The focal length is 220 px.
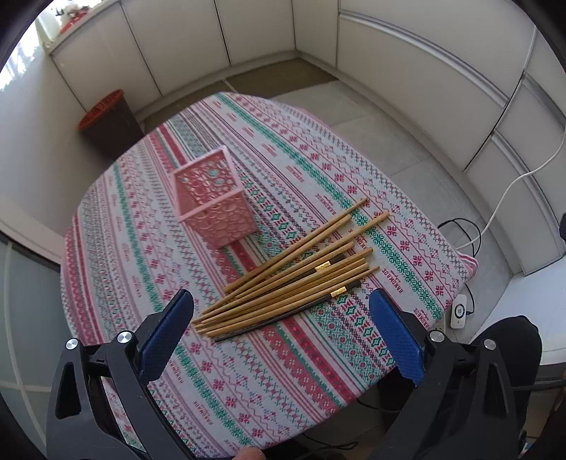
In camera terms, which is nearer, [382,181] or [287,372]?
[287,372]

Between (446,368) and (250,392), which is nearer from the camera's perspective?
(446,368)

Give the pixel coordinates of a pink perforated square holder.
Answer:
(212, 198)

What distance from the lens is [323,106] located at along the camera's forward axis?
31.52 inches

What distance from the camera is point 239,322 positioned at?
9.84 inches

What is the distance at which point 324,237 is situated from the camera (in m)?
0.287

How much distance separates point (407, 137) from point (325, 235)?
0.708 meters

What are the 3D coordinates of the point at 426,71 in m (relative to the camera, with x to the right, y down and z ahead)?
(0.450, -0.499, 0.427)

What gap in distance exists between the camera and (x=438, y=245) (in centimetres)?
26.5

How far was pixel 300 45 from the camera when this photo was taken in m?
0.897

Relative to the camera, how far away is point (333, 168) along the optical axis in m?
0.335

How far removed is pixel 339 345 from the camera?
23.1 cm

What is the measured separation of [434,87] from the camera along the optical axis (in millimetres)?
444

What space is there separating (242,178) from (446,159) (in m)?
0.713

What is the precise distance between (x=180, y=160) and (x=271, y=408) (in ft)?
1.423

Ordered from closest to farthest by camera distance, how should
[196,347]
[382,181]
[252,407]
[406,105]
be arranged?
[252,407] < [196,347] < [382,181] < [406,105]

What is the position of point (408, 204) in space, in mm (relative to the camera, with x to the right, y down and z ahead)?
(194, -42, 297)

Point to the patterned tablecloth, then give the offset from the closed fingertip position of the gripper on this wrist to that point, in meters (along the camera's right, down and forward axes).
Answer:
[269, 357], offset (-0.016, 0.119, 0.102)

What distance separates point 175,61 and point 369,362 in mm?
1290
